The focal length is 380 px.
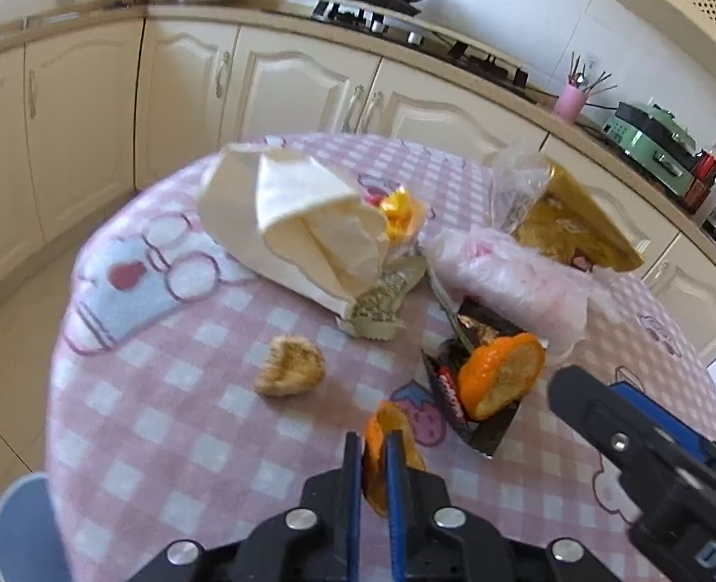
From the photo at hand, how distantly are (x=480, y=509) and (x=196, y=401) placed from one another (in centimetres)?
12.0

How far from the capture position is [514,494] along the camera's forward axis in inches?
5.42

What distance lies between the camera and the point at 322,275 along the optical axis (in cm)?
15.9

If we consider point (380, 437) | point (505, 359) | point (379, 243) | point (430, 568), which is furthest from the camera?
point (379, 243)

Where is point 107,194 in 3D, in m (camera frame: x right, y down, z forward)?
(-0.903, -0.385, 1.145)

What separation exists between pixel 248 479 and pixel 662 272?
1038mm

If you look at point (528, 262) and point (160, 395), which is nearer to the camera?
point (160, 395)

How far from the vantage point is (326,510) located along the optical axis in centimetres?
7.8

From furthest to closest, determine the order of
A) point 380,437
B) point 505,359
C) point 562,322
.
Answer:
point 562,322
point 505,359
point 380,437

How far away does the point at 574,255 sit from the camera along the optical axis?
0.928ft

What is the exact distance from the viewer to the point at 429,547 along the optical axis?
6.5 cm

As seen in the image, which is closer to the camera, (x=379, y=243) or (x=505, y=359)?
(x=505, y=359)

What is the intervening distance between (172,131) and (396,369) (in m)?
1.239

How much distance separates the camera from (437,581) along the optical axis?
5.6 centimetres

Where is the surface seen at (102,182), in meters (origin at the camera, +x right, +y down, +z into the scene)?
(-0.894, -0.417, 1.094)

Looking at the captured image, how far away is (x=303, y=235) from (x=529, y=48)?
4.486 ft

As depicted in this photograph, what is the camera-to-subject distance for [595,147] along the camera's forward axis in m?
0.687

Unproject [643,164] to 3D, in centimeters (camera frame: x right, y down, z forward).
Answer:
(72.0, -35.8, 74.7)

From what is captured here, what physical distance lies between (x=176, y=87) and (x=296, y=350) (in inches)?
47.20

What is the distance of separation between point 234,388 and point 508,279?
146mm

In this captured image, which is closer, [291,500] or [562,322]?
[291,500]

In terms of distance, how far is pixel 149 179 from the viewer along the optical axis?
1231mm

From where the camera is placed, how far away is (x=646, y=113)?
0.710 meters
